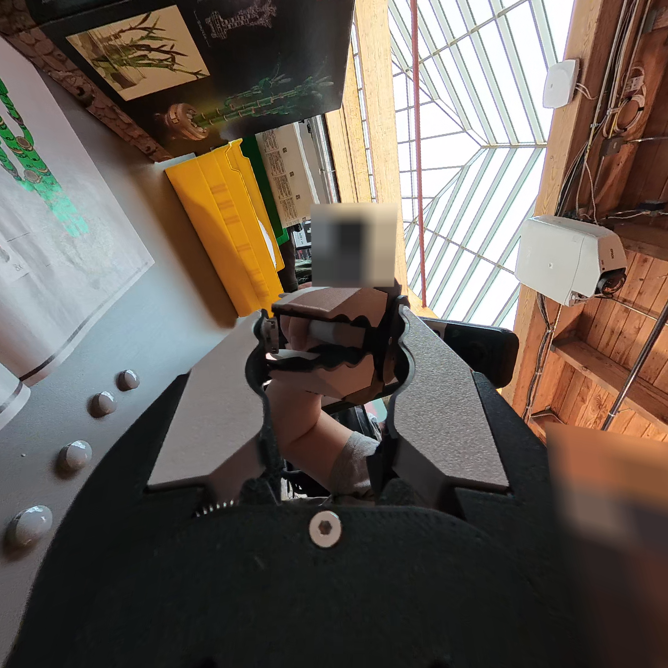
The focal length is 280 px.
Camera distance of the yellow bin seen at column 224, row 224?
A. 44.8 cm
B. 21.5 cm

A. 44.8 cm

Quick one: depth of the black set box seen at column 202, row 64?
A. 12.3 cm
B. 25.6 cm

B. 25.6 cm

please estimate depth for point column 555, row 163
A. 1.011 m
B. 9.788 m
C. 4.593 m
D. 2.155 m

D. 2.155 m

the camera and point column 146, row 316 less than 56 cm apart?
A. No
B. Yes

B. Yes

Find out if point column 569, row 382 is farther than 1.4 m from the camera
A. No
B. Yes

B. Yes

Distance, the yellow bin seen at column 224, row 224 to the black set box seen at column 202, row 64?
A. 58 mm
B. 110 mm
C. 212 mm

C. 212 mm

